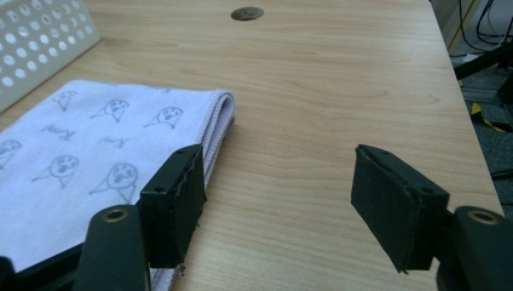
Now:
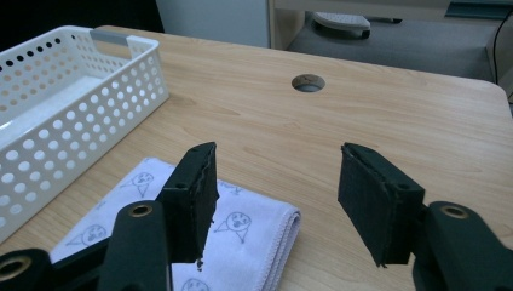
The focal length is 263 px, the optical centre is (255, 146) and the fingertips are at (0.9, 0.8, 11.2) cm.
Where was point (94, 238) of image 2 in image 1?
[7, 152]
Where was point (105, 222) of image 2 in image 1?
[19, 137]
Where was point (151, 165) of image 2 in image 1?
[75, 84]
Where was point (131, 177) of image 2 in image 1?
[52, 97]
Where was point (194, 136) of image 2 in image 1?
[129, 68]
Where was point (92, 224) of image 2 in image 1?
[5, 140]
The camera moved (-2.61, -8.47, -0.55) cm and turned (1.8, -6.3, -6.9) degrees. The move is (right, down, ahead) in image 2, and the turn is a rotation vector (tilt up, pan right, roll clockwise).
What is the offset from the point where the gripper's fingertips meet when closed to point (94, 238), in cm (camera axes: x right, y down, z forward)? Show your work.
Match in image 1: (7, 152)
Lens distortion: small
With the camera's turn undone = (7, 152) rotated by (-1.8, 6.3, 6.9) degrees = (57, 134)
Disparity in y = 134 - 238 = -104 px
Pixels from centre = 134 - 146 = -12 px
Depth = (focal length * move down - pixels from centre * move ahead) / disparity = (263 * (-8.47) - (-12) * (-0.55)) / (-104) = (-2227.61 - 6.6) / (-104) = -2234.21 / (-104) = 21.5 cm
Right of the camera = (x - centre x) * depth / focal length = (94 - 255) * 21.5 / 263 = -13.2 cm
Down from the camera = (y - centre y) * depth / focal length = (238 - 146) * 21.5 / 263 = 7.5 cm
Offset = (right, down, depth) - fingertips = (-13.2, 7.5, 21.5) - (0.9, 0.8, 11.2) = (-14.1, 6.7, 10.3) cm
Would the fingertips close on that exact spot? no
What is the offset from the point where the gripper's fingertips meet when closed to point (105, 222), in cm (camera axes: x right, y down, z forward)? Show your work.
Match in image 1: (19, 137)
Lens distortion: small
With the camera's turn undone = (19, 137) rotated by (-1.8, 6.3, 6.9) degrees = (69, 121)
Disparity in y = 121 - 222 = -101 px
Pixels from centre = 121 - 146 = -25 px
Depth = (focal length * move down - pixels from centre * move ahead) / disparity = (263 * (-8.47) - (-25) * (-0.55)) / (-101) = (-2227.61 - 13.75) / (-101) = -2241.36 / (-101) = 22.2 cm
Right of the camera = (x - centre x) * depth / focal length = (105 - 255) * 22.2 / 263 = -12.7 cm
Down from the camera = (y - centre y) * depth / focal length = (222 - 146) * 22.2 / 263 = 6.4 cm
Offset = (right, down, depth) - fingertips = (-12.7, 6.4, 22.2) - (0.9, 0.8, 11.2) = (-13.6, 5.6, 11.0) cm
Would the fingertips close on that exact spot? no
